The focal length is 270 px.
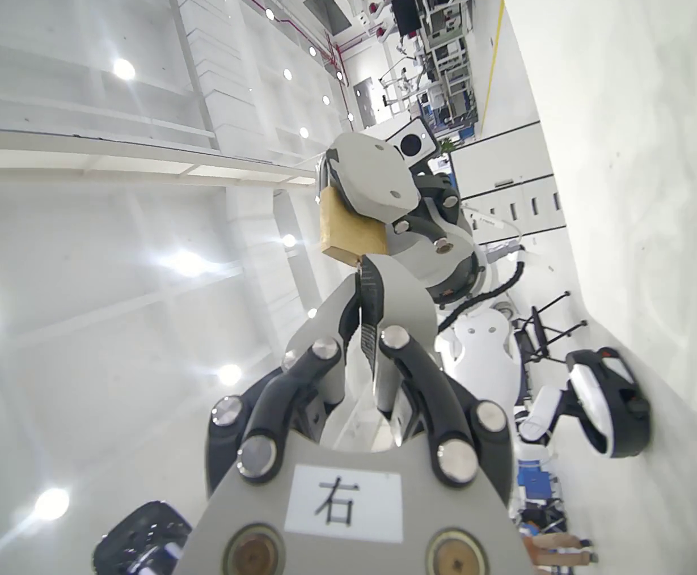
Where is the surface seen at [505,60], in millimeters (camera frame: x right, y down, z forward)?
(1885, -2698, 2917)

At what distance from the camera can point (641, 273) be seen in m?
0.291

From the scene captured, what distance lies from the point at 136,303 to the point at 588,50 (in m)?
3.746

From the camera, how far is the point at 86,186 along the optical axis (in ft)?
8.532

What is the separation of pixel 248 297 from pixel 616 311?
4.200m

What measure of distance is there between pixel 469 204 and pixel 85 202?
3837 mm

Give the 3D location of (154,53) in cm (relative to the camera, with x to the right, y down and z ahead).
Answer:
(-282.9, -341.3, 343.0)

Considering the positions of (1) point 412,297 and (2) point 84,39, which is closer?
(1) point 412,297

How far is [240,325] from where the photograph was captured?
402.1 centimetres

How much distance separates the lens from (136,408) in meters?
2.771

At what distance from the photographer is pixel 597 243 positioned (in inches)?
15.21

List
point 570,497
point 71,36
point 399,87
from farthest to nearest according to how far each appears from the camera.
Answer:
point 399,87 → point 570,497 → point 71,36

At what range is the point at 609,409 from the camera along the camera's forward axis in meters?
1.254

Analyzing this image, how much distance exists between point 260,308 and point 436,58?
19.327ft

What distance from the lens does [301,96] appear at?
5850 millimetres

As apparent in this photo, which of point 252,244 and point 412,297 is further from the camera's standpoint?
point 252,244

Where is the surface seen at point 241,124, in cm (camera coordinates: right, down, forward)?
(-169.1, -261.4, 406.3)

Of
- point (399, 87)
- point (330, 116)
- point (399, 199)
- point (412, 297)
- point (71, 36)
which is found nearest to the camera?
point (412, 297)

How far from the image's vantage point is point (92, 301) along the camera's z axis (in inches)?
101.60

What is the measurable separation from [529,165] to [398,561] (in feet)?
7.779

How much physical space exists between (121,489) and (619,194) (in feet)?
12.749

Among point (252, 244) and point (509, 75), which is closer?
point (509, 75)

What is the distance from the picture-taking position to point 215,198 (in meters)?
3.895
